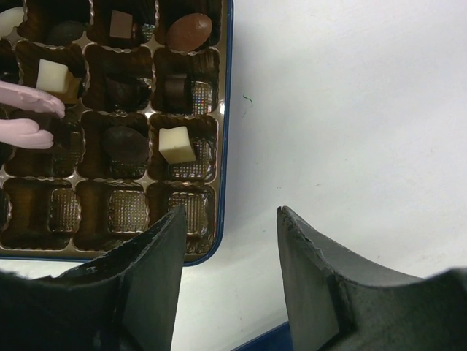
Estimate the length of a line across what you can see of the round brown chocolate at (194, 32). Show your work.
Actual span: about 2.9 cm
Endpoints: (167, 32), (211, 32)
Apparent span = 211 - 167 = 44 px
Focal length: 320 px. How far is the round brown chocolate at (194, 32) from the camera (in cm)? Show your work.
Depth = focal length * actual span / apparent span = 320 * 2.9 / 44 = 21.1 cm
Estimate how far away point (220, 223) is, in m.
0.18
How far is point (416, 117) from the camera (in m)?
0.25
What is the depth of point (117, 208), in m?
0.23
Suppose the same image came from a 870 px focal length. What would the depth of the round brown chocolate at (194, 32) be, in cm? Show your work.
Depth = focal length * actual span / apparent span = 870 * 2.9 / 44 = 57.3 cm
